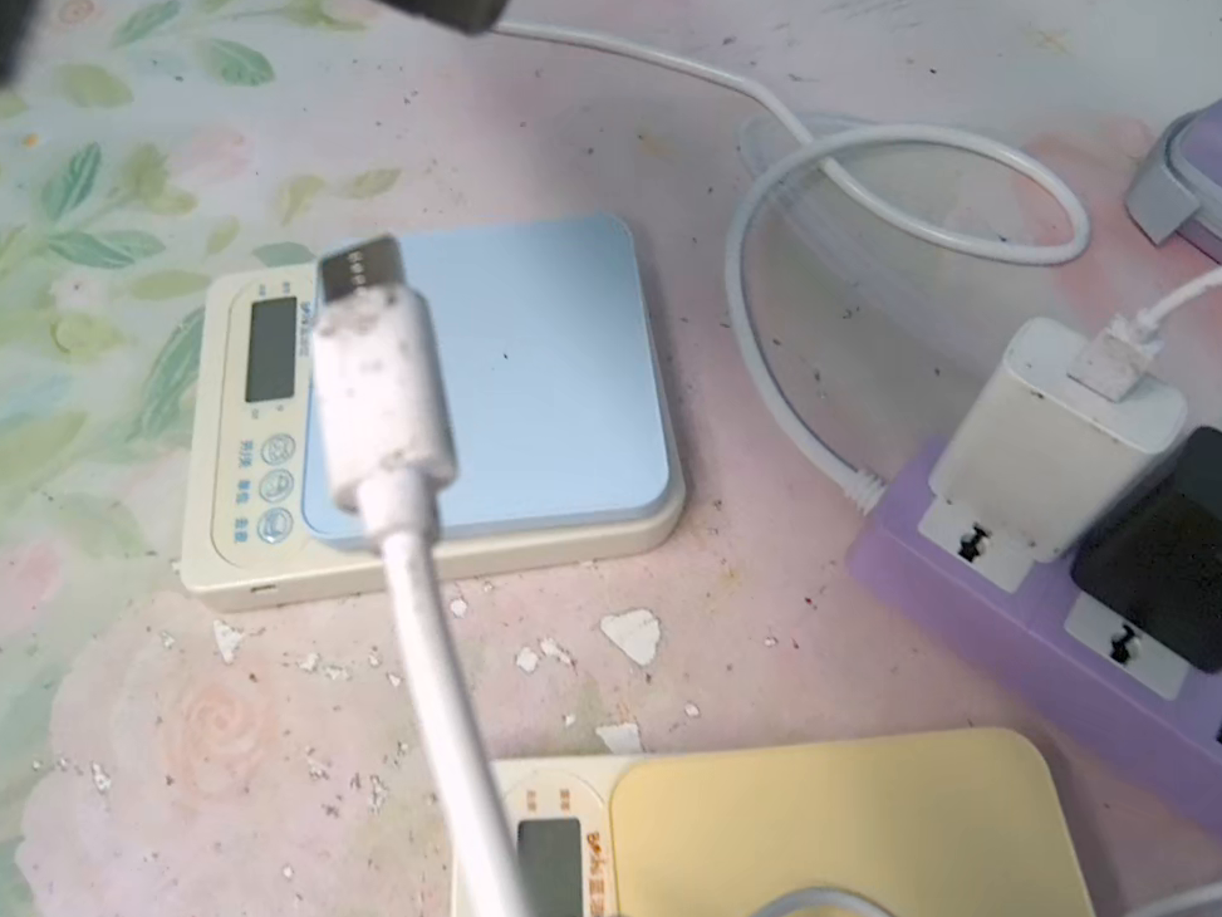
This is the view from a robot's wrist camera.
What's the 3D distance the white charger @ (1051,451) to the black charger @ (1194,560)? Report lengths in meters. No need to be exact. ~0.05 m
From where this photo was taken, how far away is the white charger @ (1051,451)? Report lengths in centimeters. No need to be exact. Its depth is about 24 cm.
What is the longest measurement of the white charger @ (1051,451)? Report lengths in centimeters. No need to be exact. It measures roughly 7 cm.
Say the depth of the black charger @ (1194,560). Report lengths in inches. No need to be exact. Estimated at 9 in.
